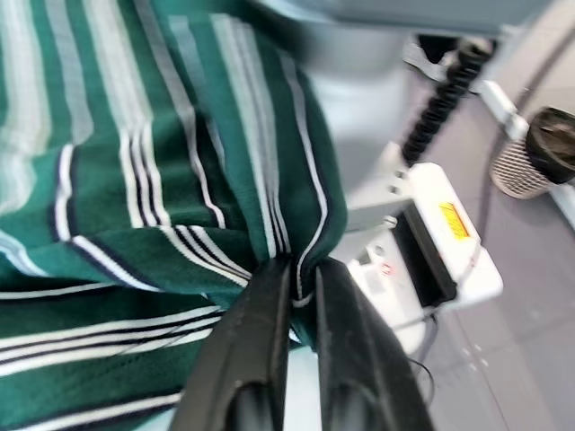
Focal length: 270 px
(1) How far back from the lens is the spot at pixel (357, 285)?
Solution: From the lens, the spot at pixel (357, 285) is about 7.6 cm away.
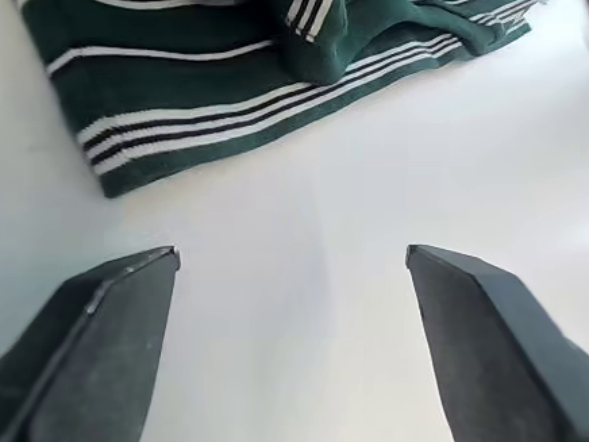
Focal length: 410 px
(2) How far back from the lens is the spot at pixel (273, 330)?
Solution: From the lens, the spot at pixel (273, 330) is about 11.5 cm away.
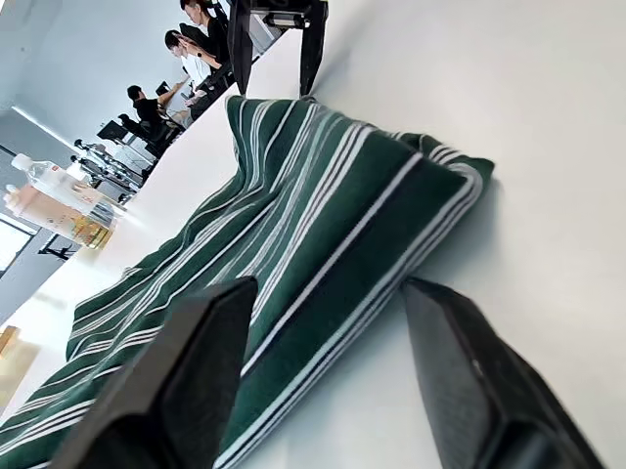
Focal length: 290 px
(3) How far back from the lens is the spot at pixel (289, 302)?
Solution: From the lens, the spot at pixel (289, 302) is about 10.7 cm away.
